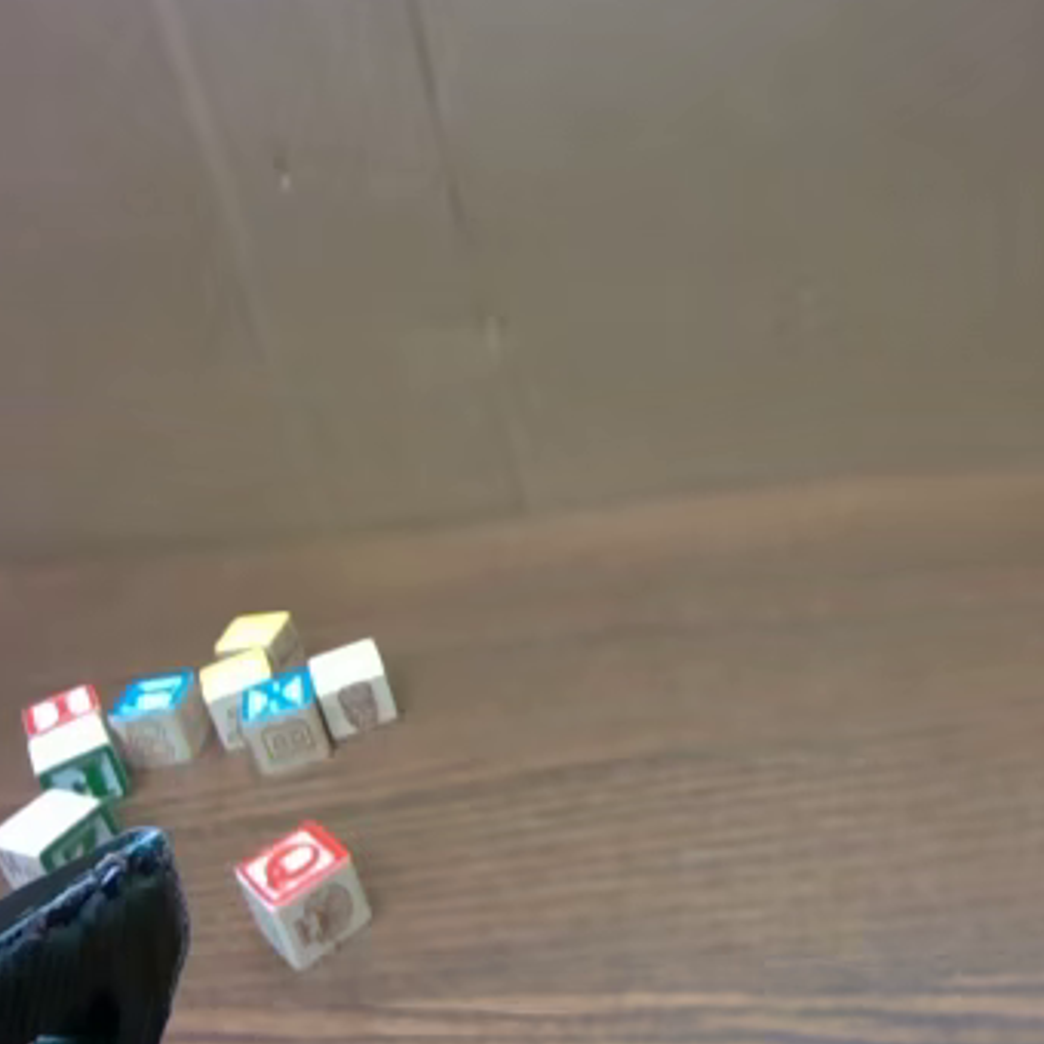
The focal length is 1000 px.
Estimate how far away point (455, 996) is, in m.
0.316
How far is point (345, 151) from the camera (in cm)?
57.2
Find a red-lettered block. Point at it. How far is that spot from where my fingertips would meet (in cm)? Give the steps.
Where the fingertips would meet: pixel (654, 886), depth ~ 9.5 cm
Red-lettered block: pixel (302, 876), depth ~ 33.3 cm
Forward = object depth - fingertip depth = 33.3 - 9.5 = 23.8 cm
Right of the fingertips ~ -11.9 cm
Down from the fingertips ~ 8.5 cm
Straight-line distance = sqrt(forward**2 + right**2 + down**2) = sqrt(23.8**2 + (-11.9)**2 + 8.5**2) = 27.9 cm
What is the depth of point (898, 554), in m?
0.532
